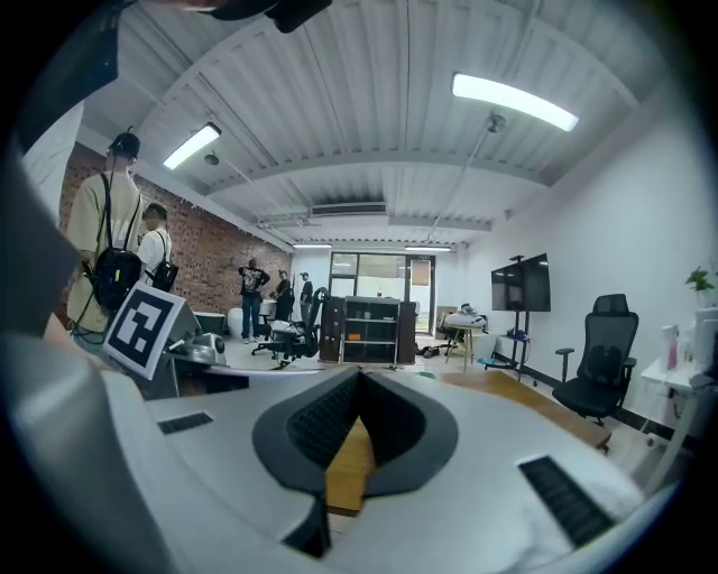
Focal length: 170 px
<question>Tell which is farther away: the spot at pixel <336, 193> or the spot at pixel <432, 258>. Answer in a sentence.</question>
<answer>The spot at pixel <432, 258> is further.</answer>
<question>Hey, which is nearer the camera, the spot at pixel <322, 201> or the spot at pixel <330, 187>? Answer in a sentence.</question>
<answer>That's the spot at pixel <330, 187>.</answer>
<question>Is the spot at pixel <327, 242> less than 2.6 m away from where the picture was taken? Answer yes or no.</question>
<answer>No</answer>
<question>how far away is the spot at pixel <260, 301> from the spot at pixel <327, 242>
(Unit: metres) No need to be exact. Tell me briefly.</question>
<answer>Looks like 2.4 m.</answer>
